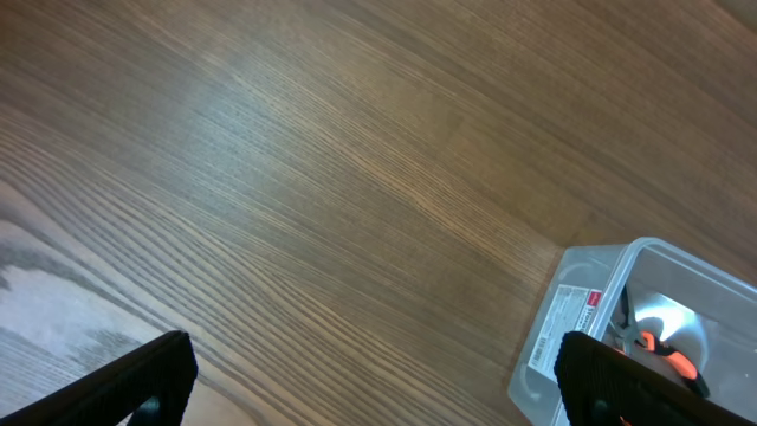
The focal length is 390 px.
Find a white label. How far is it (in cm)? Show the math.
Location: (576, 299)
Edge pixels: (544, 375), (581, 288)
Span in pixels = √((581 − 544)² + (375 − 288)²) = 95 px
True span ≈ 7.9 cm
Depth = focal length × true span ÷ span in pixels = 390 × 7.9 ÷ 95 = 32.4 cm
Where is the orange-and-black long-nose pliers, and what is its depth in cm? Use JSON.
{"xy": [627, 331], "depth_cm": 37.5}
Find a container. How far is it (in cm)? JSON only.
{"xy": [694, 305], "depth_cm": 39.6}
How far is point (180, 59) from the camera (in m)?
0.34
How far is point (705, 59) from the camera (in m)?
0.42
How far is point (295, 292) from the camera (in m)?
0.35
